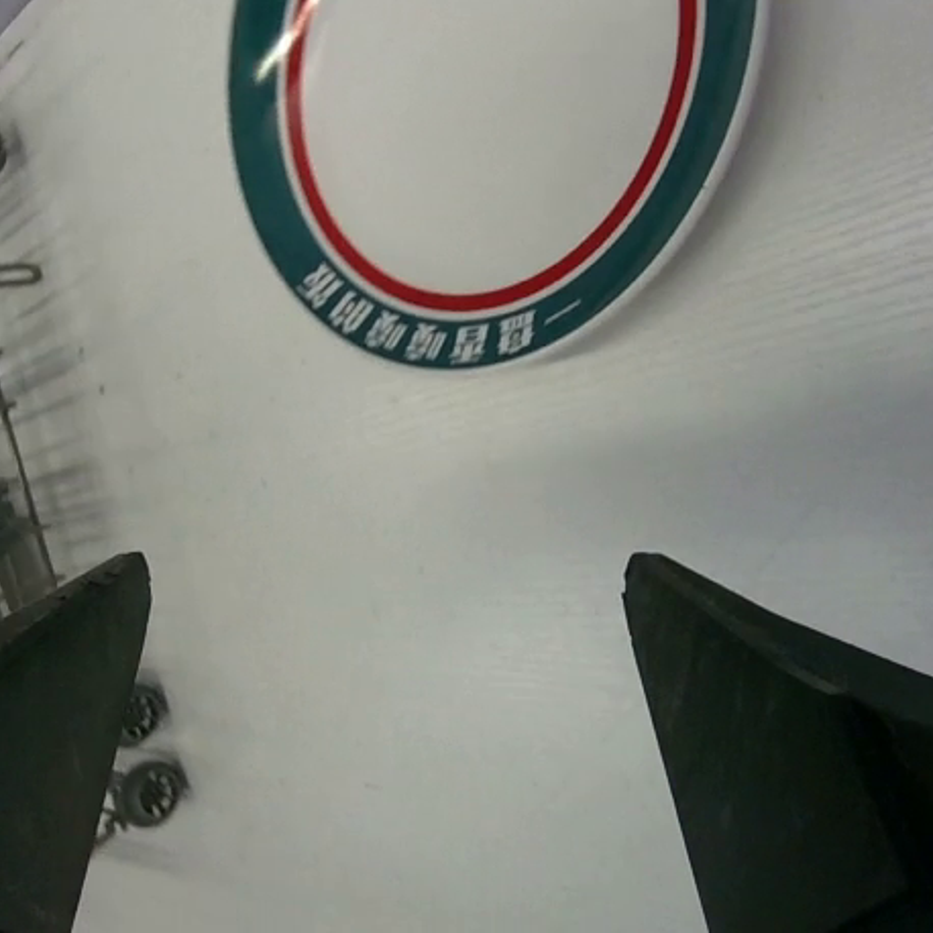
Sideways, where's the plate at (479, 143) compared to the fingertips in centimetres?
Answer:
Around 3.3 centimeters to the right.
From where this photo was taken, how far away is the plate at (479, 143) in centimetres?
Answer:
The depth is 27.1 centimeters.
